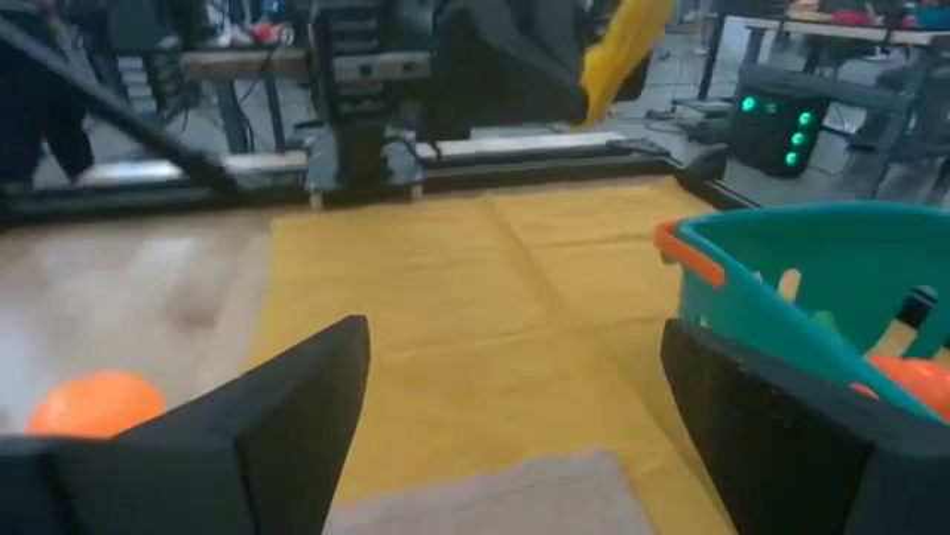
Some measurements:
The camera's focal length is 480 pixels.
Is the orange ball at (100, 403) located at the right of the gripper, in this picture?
no
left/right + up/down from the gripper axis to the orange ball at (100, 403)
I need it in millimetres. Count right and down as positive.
-180, 80
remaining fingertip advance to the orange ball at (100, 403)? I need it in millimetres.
85
